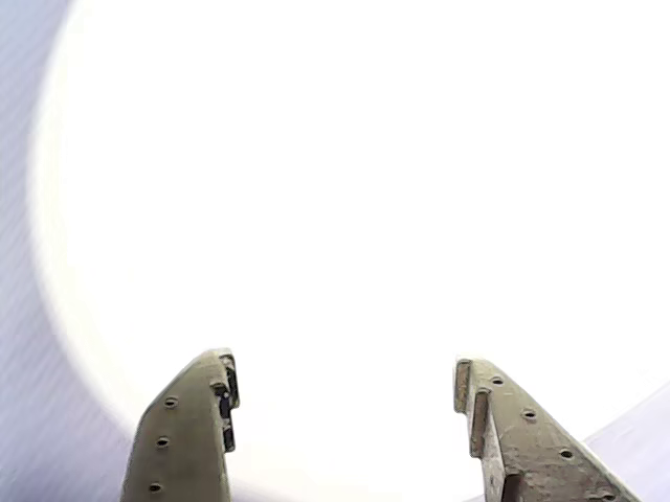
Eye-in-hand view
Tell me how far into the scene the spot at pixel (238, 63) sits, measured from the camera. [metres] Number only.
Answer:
0.23
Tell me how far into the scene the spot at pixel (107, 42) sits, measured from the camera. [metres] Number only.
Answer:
0.24
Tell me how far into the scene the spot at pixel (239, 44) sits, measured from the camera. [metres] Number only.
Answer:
0.23
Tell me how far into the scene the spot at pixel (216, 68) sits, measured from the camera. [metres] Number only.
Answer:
0.24
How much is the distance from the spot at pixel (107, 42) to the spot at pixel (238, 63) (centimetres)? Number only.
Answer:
8
